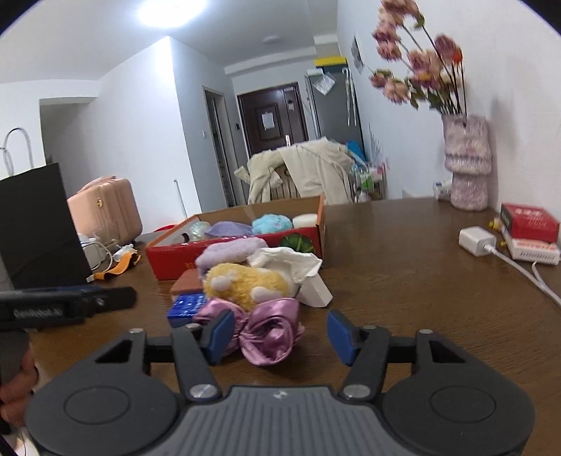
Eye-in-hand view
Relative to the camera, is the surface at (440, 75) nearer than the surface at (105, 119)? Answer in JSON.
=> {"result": true}
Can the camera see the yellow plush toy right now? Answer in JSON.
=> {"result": true}
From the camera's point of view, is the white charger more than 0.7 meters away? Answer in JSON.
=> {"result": false}
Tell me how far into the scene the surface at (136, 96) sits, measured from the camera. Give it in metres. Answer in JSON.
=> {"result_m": 2.392}
